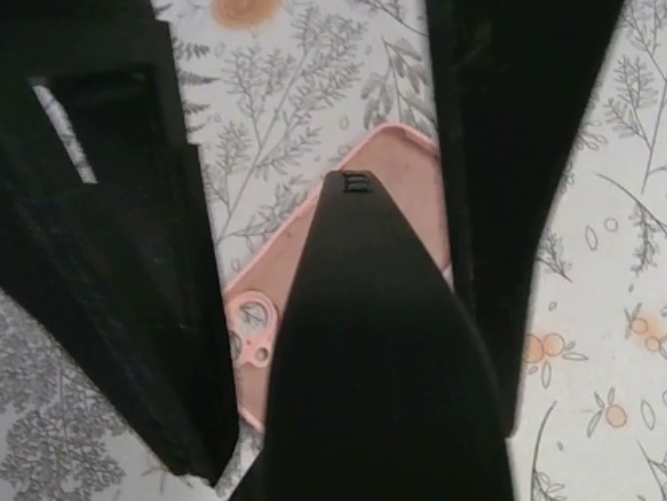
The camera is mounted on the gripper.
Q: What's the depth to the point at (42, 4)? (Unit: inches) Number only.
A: 3.1
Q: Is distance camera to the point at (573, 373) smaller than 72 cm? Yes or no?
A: yes
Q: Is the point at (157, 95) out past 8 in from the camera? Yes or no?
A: no
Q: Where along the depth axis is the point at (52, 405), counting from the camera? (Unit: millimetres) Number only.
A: 320
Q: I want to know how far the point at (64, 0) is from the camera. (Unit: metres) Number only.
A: 0.084
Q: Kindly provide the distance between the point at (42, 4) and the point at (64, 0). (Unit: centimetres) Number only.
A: 0.5
